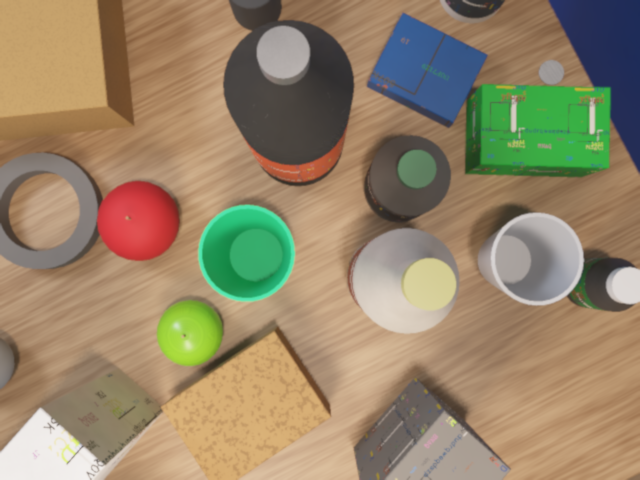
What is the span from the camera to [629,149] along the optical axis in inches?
55.01

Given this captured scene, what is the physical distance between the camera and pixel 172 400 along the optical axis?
0.679 meters

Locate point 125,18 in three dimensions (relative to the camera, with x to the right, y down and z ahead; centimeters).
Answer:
(-19.0, -21.6, 75.2)

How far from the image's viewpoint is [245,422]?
2.226 ft

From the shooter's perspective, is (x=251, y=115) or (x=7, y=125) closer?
(x=251, y=115)

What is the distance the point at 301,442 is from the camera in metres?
0.738

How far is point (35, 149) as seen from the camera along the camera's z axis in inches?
29.44

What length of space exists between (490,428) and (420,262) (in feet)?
1.167

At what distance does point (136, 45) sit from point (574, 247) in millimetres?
451

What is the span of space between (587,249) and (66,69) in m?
0.506

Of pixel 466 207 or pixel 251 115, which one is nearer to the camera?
pixel 251 115

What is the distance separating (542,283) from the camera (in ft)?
2.259

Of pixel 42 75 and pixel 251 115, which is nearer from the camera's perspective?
pixel 251 115

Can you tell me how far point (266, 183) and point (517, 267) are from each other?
0.255 meters

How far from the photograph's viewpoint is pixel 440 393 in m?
0.740

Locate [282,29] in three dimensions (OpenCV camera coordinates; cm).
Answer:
(-2.1, -12.0, 43.8)

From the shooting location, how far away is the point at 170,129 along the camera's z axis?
2.456 feet
